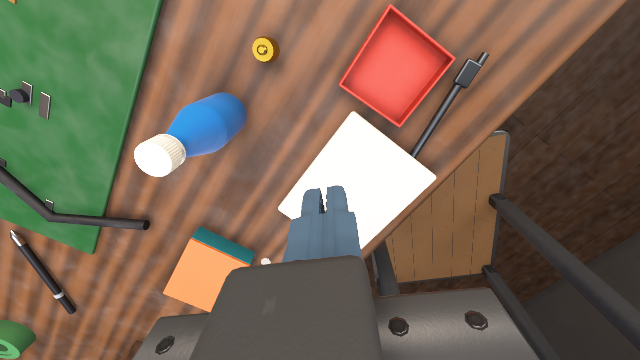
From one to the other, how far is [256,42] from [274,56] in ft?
0.071

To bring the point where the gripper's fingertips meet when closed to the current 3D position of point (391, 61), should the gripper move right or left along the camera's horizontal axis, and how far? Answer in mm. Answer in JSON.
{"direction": "right", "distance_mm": 76}

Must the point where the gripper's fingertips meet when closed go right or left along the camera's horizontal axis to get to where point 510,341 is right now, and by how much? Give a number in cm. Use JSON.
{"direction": "right", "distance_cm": 3.6}

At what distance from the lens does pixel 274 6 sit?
0.868 ft

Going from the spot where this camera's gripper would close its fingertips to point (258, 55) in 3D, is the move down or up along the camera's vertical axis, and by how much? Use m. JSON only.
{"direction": "up", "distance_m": 0.147}

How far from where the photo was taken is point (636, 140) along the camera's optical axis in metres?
1.052

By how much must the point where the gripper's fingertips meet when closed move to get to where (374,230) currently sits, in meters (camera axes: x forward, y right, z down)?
(0.206, 0.075, 0.057)

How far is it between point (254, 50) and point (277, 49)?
0.026 metres

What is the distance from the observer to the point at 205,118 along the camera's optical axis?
0.768ft

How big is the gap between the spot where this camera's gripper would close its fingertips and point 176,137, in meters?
0.140

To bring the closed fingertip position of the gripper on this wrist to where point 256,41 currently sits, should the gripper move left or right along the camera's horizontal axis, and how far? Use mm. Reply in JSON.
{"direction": "left", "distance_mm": 70}

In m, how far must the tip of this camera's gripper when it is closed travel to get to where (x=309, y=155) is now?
0.192

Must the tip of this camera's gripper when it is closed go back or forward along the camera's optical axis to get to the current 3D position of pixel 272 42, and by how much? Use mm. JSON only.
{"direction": "forward", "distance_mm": 104}

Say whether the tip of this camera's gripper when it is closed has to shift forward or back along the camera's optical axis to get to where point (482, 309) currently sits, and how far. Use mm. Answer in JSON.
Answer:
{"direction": "back", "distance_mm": 97}

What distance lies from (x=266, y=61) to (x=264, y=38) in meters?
0.021

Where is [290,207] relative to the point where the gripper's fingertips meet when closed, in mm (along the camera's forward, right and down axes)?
(211, -48, 24)

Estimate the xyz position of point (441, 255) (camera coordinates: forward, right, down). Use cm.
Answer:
(120.3, 58.3, 36.2)

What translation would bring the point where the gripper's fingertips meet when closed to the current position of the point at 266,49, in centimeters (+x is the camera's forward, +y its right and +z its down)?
(9.9, -5.9, -15.0)

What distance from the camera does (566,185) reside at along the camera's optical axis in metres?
1.161

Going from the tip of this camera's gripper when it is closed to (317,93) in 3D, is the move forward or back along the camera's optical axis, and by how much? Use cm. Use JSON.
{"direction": "forward", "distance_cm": 14.7}
